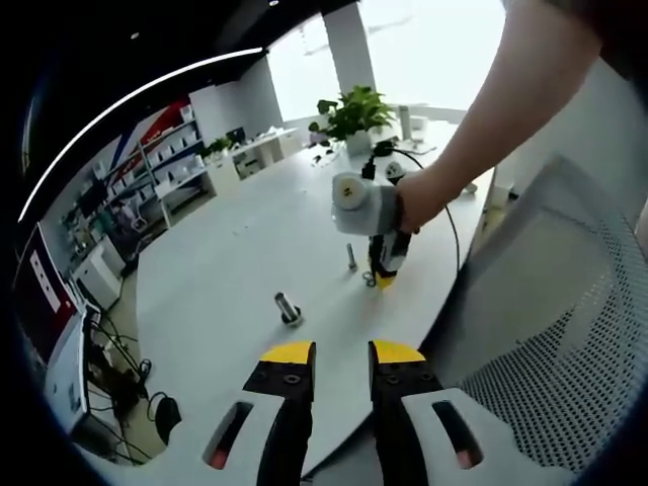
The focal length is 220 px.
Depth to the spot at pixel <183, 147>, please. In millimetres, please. 3920 mm
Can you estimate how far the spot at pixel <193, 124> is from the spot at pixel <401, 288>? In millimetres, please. 6061 mm
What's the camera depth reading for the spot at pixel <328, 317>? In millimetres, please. 337 mm
